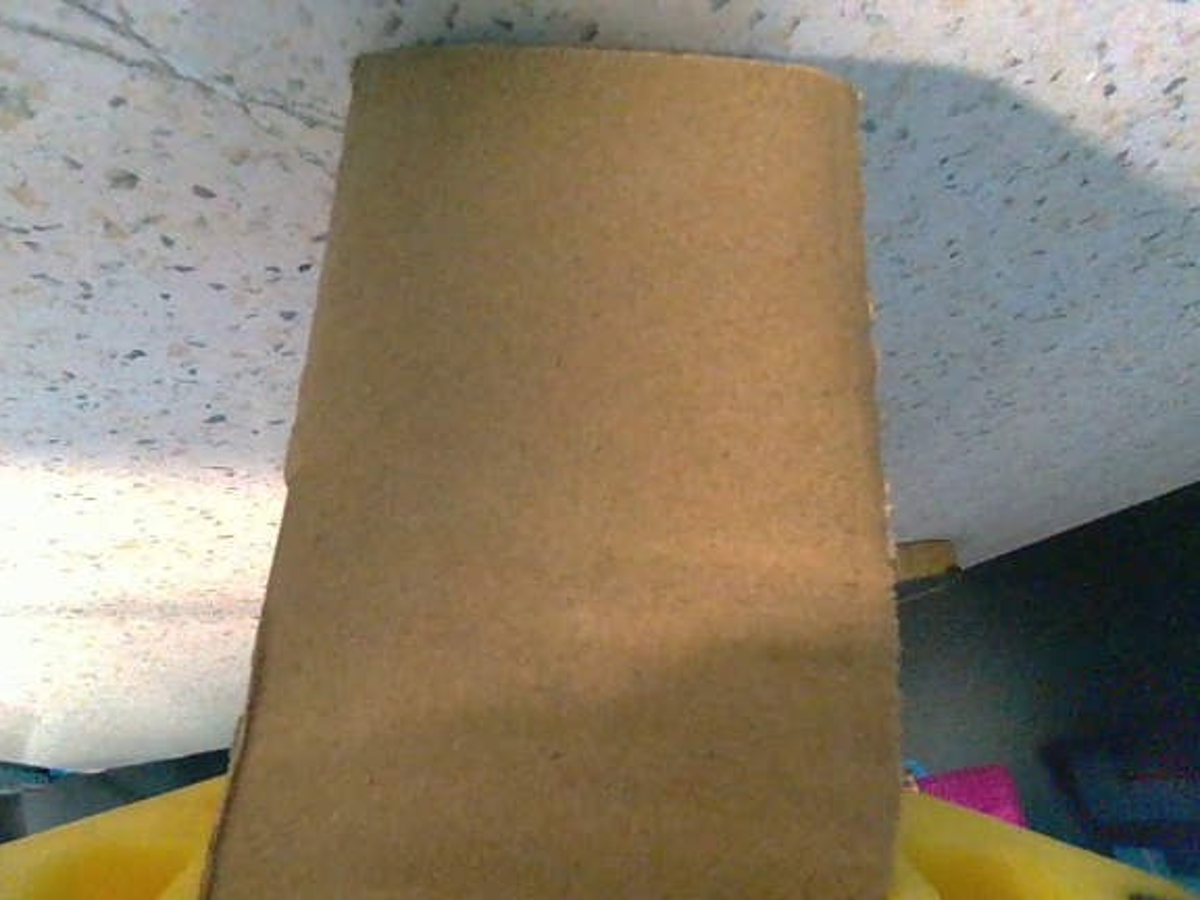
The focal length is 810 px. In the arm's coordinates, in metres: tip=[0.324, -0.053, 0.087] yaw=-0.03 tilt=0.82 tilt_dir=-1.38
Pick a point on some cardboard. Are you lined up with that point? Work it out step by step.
Cardboard: at (567, 751)
Spot straight below the gripper: (416, 225)
Error right in the picture ≈ 0.003 m
Error up in the picture ≈ 0.028 m (as if seen from straight overhead; perspective puts the point's pixel below the landing spot)
Picture right, in the arm's axes = (cos(yaw), sin(yaw)) = (cos(-0.03), sin(-0.03)) = (1.000, -0.030)
Picture up, in the arm's axes = (-sin(yaw), cos(yaw)) = (0.030, 1.000)
Move = error right * picture right + error up * picture up = 0.003 * (1.000, -0.030) + 0.028 * (0.030, 1.000) = (0.004, 0.028) m
Goal = tip + move = (0.324, -0.053) + (0.004, 0.028) = (0.328, -0.025) m
Distance to move = sqrt(0.004^2 + 0.028^2) = 0.028 m
Lined up (within 0.02 m)? 0.028 >= 0.02, so no
